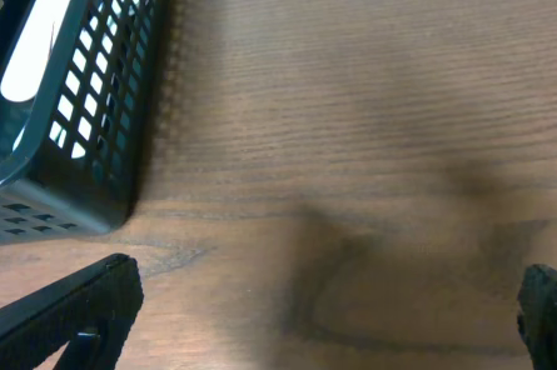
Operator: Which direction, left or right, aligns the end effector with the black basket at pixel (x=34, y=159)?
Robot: left
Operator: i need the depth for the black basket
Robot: 138 mm
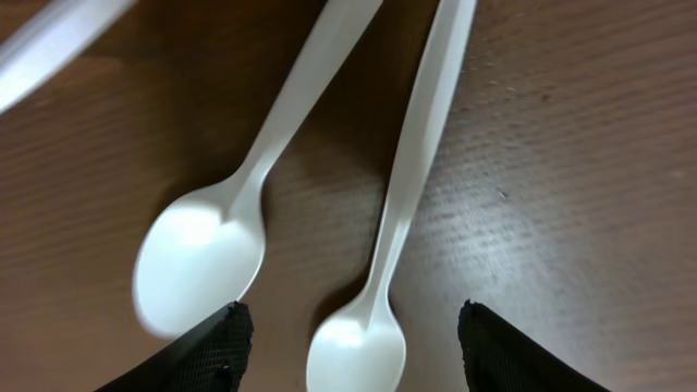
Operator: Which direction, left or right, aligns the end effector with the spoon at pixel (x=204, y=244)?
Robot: left
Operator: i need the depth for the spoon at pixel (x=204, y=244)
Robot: 115 mm
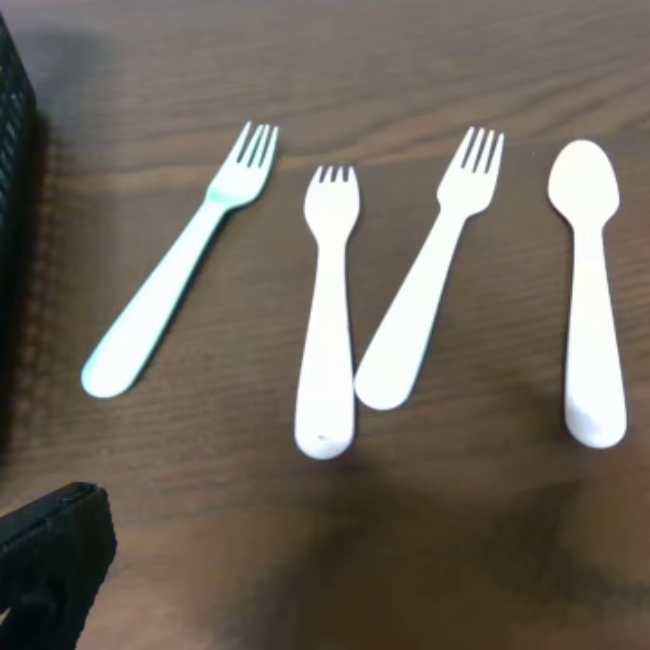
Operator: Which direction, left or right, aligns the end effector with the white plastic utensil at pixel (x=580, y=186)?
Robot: right
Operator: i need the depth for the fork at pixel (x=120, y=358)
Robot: 234 mm
